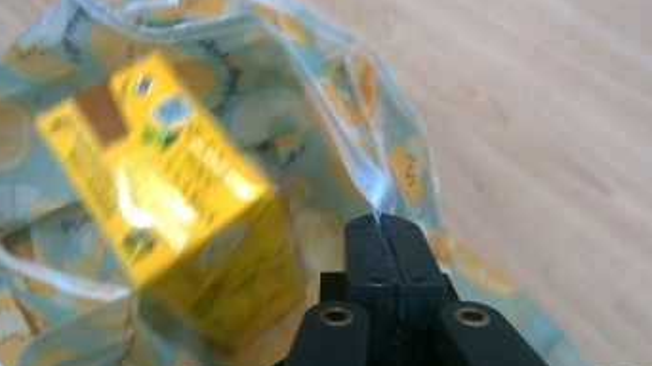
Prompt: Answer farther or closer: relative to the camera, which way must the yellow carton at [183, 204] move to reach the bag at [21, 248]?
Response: Farther.

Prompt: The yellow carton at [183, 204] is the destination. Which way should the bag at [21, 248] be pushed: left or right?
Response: Right.

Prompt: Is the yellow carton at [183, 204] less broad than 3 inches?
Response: Yes.

